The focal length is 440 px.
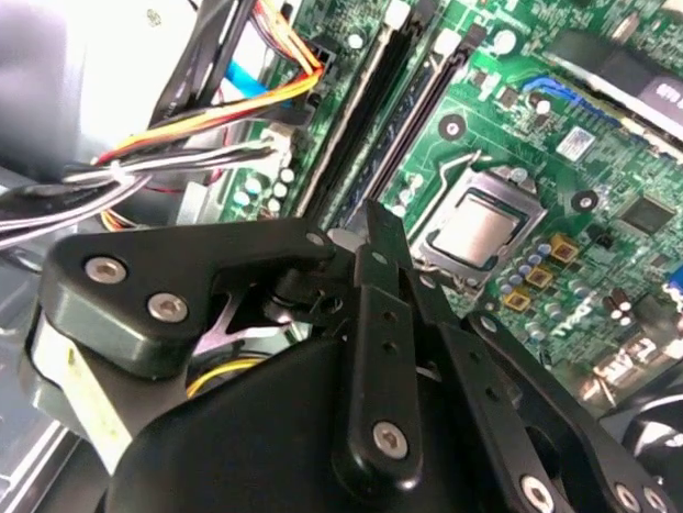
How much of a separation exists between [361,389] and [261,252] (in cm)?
4.4

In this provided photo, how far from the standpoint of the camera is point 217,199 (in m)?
0.23

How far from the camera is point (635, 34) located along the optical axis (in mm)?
166

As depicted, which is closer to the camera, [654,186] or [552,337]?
[654,186]

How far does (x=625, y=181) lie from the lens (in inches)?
7.82

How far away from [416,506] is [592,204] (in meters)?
0.19

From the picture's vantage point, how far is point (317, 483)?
2.42 inches

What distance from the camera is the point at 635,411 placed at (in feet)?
0.67

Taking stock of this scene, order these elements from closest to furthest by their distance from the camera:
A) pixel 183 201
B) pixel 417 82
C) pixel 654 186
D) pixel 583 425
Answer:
pixel 583 425
pixel 417 82
pixel 654 186
pixel 183 201

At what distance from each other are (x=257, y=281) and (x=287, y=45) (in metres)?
0.09

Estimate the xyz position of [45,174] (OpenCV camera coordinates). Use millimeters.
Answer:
(-168, -47, 244)

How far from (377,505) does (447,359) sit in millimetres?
39

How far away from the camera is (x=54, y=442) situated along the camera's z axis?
0.19m

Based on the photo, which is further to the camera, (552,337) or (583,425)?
(552,337)

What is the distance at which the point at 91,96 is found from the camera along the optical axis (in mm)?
218

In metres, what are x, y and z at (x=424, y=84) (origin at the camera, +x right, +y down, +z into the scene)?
(0.034, -0.070, 0.177)

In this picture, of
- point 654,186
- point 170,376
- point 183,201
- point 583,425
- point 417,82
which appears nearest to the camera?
point 170,376

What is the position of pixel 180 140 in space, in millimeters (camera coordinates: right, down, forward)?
(-59, -42, 158)

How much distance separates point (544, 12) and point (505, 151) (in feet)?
0.18

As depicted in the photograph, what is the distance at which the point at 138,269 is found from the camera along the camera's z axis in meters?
0.08

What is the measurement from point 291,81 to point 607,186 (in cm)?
15.2

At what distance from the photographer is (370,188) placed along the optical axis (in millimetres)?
210
